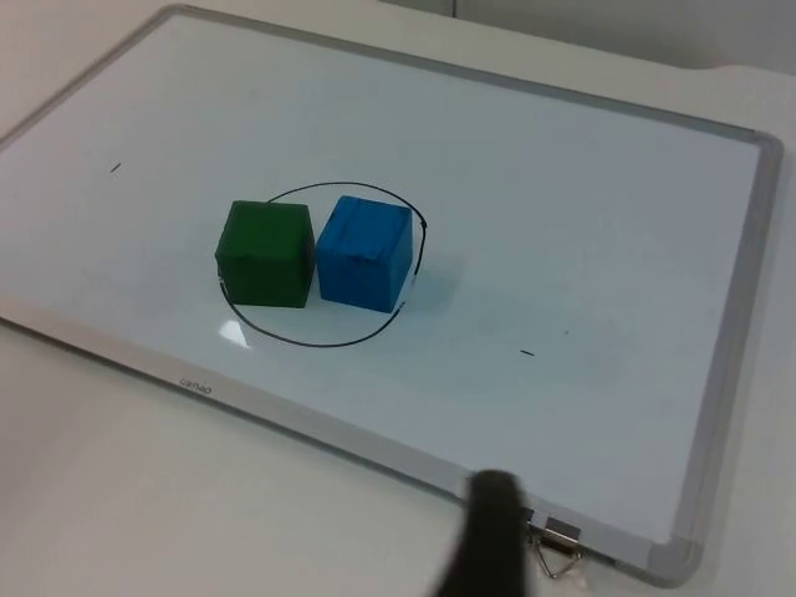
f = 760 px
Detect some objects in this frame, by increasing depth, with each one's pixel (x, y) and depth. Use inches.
blue cube: [365, 249], 18.2 in
green cube: [265, 251], 18.5 in
whiteboard: [572, 322], 19.2 in

